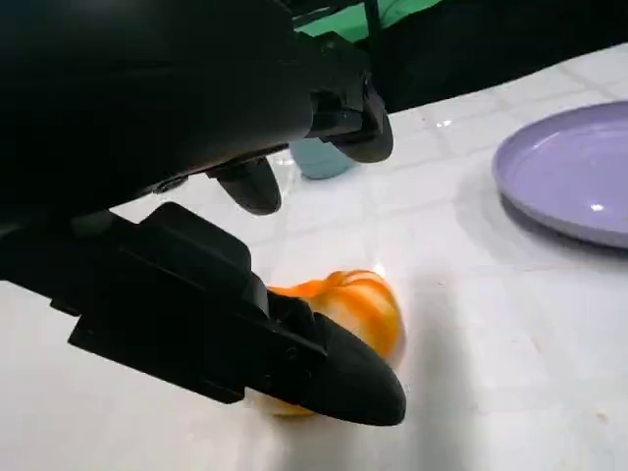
Prompt: Need depth of the spot at (399, 128) from the camera. I need it in centimeters. A rough figure will do.
Response: 51 cm

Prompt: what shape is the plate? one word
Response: Round

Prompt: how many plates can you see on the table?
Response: Just one

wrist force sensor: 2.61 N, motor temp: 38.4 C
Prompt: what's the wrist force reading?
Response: The wrist force sensor reads 2.61 N.

Prompt: What's the distance to the plate near (579, 172) from the camera position? I need it in centimeters. A rough figure will do.
Response: 31 cm

Prompt: What's the depth of the spot at (496, 359) in this frame? I need it in centimeters. A rough figure will do.
Response: 20 cm

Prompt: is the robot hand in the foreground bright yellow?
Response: No, the robot hand is black.

